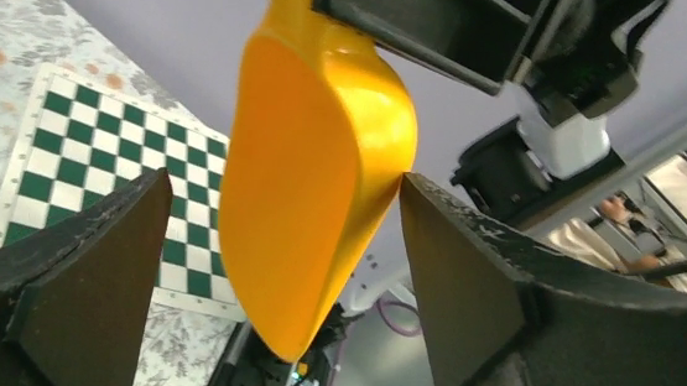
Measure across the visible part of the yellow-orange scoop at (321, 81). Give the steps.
Actual size ≈ 4.5 cm
Endpoints: (242, 68), (407, 95)
Size in pixels = √((407 - 242)² + (95 - 68)²) = 167 px
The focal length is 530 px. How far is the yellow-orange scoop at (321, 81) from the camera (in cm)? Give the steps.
Distance from the camera = focal length · actual size / size in pixels = 530 · 4.5 / 167 = 14.3 cm
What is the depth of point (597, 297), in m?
0.064
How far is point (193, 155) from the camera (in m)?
0.847
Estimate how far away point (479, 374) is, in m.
0.087
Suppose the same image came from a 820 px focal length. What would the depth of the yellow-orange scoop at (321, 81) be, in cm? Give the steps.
Distance from the camera = focal length · actual size / size in pixels = 820 · 4.5 / 167 = 22.1 cm
